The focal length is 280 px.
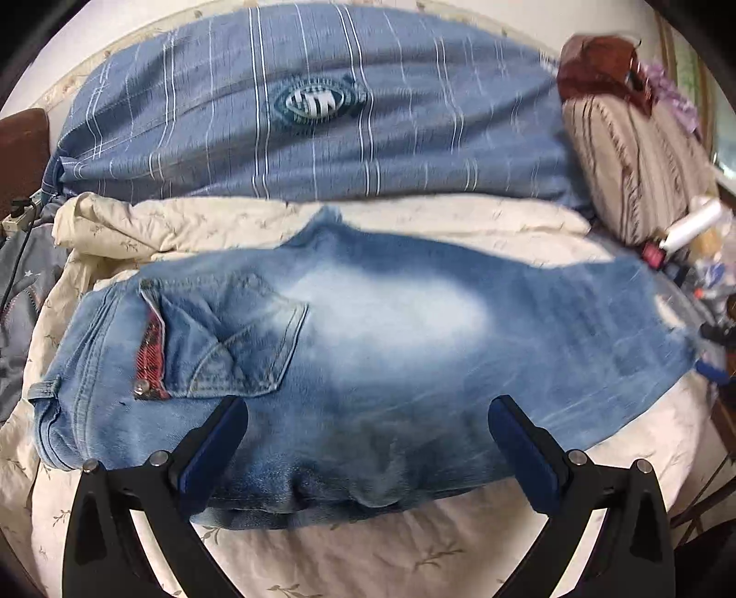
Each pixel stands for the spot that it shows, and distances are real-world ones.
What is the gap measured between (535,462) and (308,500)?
0.286 feet

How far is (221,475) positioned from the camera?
7.5 cm

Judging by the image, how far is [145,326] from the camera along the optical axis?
0.442 ft

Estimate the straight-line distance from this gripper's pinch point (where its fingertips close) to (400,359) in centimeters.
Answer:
4.3

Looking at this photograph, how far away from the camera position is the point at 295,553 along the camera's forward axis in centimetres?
9.4

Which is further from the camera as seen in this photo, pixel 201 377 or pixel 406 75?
pixel 406 75

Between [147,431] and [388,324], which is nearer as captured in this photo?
[147,431]

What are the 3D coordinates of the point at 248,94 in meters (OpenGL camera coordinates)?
(-0.183, 0.343, -0.305)

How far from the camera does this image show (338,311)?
18.8cm

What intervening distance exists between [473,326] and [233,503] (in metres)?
0.180

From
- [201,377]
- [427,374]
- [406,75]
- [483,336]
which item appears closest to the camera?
[201,377]

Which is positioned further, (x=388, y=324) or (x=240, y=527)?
(x=388, y=324)

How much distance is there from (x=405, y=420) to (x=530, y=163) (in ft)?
1.643

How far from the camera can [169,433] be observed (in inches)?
3.78

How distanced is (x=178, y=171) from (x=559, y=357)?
1.567 feet

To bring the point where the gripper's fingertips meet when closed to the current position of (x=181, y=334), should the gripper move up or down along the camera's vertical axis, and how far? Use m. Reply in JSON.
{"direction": "up", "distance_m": 0.024}

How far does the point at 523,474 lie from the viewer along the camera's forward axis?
71mm

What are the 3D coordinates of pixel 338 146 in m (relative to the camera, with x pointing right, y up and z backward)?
(-0.042, 0.250, -0.360)

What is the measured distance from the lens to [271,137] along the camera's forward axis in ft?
1.050

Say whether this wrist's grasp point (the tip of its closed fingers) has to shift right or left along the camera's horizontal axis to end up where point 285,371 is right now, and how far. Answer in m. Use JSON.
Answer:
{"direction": "left", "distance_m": 0.045}

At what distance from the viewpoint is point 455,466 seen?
0.363 feet

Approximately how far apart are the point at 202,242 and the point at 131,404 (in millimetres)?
264

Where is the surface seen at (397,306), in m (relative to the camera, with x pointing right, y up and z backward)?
(0.022, 0.007, -0.198)

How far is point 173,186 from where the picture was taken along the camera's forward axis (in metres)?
0.304

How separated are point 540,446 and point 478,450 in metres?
0.056

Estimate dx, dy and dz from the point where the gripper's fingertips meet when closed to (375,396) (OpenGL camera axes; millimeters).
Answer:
(5, -8, -16)

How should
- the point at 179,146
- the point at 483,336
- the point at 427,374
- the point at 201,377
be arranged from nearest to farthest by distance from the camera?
the point at 201,377 < the point at 427,374 < the point at 483,336 < the point at 179,146
